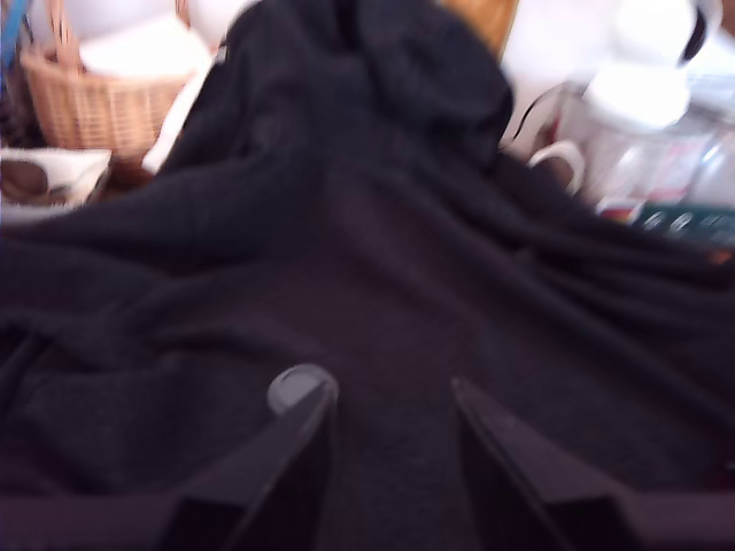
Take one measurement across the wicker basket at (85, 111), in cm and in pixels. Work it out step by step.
Real size ≈ 14.3 cm
Edges: (22, 54), (160, 128)
Apparent size = √((160 − 22)² + (128 − 54)²) = 157 px
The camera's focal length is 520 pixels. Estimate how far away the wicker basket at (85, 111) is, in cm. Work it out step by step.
Distance from the camera = focal length × real size ÷ apparent size = 520 × 14.3 ÷ 157 = 47.4 cm
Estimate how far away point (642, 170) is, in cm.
48.4
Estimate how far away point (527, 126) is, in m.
0.659
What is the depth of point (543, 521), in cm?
7.6
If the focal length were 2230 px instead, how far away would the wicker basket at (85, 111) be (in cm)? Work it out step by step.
Distance from the camera = focal length × real size ÷ apparent size = 2230 × 14.3 ÷ 157 = 203.1 cm
